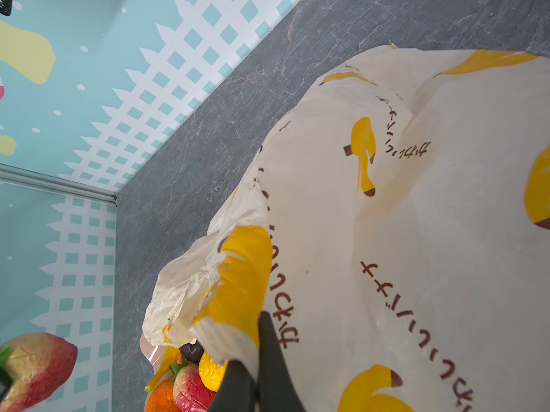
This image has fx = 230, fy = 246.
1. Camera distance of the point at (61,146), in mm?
583
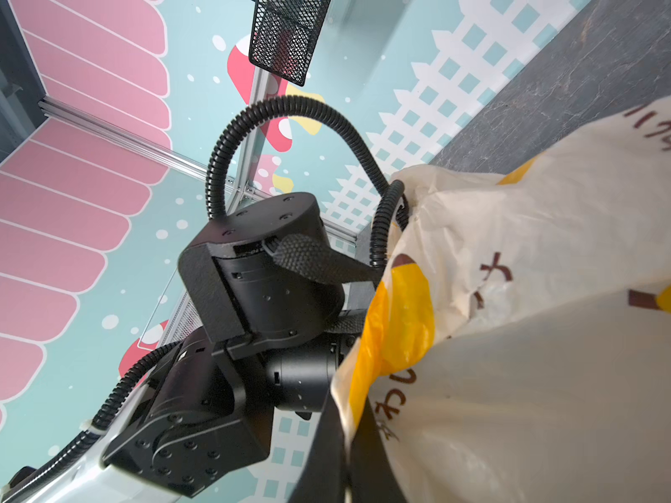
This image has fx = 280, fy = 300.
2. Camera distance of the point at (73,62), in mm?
676
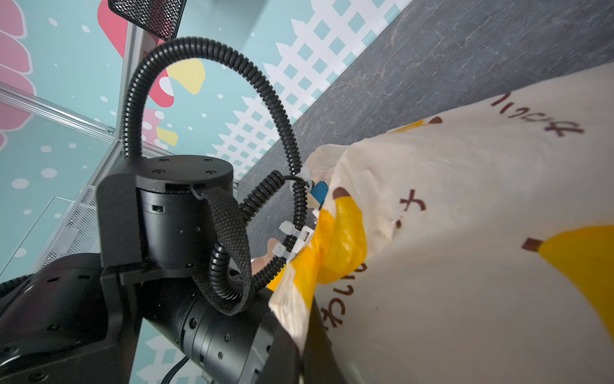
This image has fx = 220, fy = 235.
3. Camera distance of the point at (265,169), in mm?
714
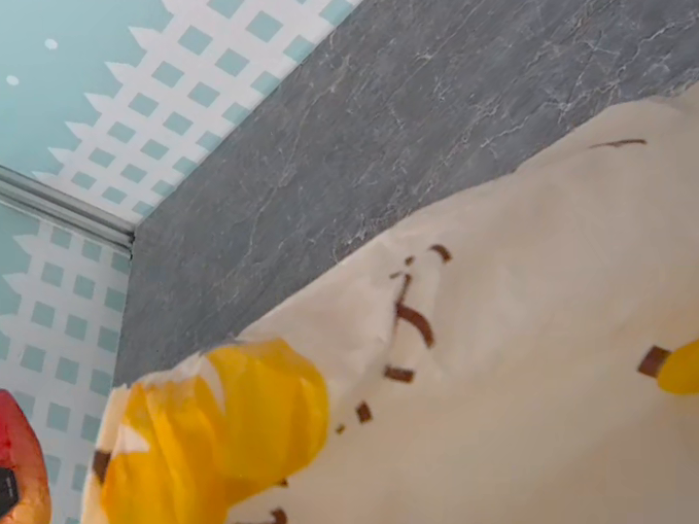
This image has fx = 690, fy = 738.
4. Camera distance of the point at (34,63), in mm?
733
